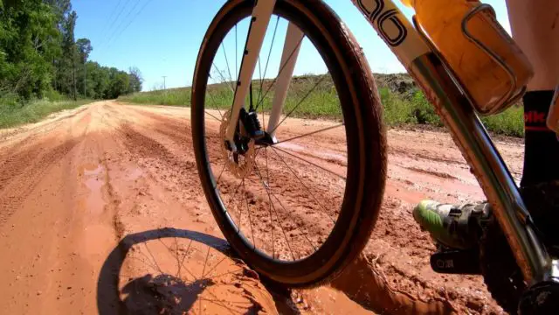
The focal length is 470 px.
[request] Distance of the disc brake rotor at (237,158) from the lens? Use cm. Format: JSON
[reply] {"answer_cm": 102.9}
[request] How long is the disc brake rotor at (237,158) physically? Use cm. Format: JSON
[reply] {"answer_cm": 14.0}
